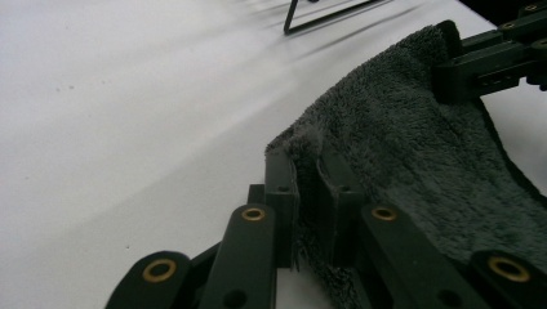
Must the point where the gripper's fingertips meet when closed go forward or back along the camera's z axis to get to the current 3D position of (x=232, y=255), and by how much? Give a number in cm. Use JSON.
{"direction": "back", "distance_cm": 5.7}

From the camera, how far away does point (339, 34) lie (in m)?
0.240

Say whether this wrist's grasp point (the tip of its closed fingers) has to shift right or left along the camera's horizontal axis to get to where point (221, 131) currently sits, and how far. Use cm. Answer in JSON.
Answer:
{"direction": "left", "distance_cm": 3.9}

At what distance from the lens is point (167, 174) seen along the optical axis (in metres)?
0.135

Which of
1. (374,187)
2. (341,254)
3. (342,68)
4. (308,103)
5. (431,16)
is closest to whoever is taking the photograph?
(341,254)

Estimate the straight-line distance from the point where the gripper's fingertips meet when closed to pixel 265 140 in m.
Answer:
0.051

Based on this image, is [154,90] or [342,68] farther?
[342,68]

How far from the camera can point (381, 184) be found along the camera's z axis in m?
0.149

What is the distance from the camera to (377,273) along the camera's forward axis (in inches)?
2.58

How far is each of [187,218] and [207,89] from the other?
8.0cm

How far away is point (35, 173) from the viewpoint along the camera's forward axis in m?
0.120

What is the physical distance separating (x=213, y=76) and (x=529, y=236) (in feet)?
0.661

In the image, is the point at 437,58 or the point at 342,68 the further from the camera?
the point at 342,68

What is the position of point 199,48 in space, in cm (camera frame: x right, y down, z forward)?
(-5.0, -7.1, 18.7)

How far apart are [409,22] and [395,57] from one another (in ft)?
0.595

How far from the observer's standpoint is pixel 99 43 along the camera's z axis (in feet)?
0.547

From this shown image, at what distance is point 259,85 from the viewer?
0.598 ft

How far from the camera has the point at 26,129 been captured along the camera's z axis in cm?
12.9

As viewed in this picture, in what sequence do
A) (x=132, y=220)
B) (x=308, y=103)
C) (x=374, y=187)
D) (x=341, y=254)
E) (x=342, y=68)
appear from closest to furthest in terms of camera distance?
(x=341, y=254) < (x=132, y=220) < (x=374, y=187) < (x=308, y=103) < (x=342, y=68)

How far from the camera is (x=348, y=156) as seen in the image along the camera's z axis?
0.137 m

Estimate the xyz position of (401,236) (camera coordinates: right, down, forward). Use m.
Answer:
(0.028, 0.018, 0.061)

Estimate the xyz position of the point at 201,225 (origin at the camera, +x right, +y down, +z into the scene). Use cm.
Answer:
(-3.3, 3.2, 12.6)

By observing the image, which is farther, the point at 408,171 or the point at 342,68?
the point at 342,68

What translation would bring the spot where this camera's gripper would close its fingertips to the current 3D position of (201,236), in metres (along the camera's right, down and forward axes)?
(-0.041, 0.029, 0.010)

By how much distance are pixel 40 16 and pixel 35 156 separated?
3.92 inches

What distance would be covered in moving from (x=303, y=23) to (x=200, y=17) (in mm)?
85

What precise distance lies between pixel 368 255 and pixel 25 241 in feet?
0.408
